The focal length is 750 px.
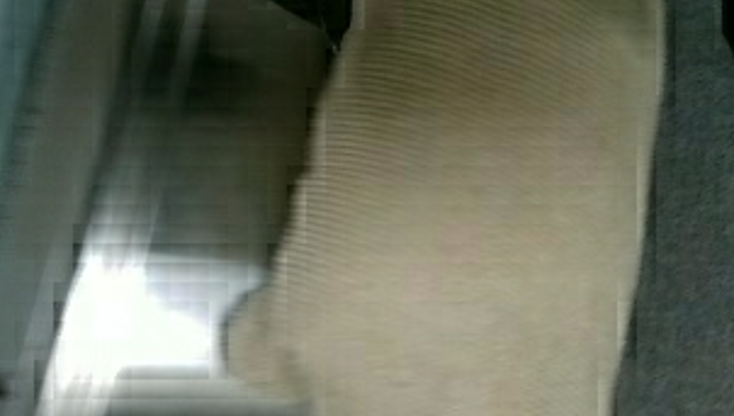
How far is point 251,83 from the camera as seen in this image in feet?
0.69

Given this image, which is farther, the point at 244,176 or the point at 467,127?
the point at 244,176

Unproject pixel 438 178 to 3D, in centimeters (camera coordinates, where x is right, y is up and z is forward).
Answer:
(1.7, 0.7, 17.9)

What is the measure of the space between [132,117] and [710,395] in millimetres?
304

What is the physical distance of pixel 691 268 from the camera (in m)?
0.37

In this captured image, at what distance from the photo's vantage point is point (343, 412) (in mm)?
181

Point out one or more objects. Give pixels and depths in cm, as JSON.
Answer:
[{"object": "towel", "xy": [477, 217], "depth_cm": 17.7}]

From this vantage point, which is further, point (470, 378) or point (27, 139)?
point (27, 139)

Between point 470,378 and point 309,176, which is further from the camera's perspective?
point 309,176

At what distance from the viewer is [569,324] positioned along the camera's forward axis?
7.11 inches

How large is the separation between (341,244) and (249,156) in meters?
0.04

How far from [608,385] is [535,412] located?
0.03 meters

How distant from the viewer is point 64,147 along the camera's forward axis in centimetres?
19.3

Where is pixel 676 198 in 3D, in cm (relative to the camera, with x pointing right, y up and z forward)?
(16.0, 0.5, 38.3)

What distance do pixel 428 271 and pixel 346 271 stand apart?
0.79 inches

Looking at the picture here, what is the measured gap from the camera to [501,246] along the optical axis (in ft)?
0.58

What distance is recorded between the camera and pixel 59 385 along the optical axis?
0.19m

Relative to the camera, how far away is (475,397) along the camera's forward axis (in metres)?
0.17
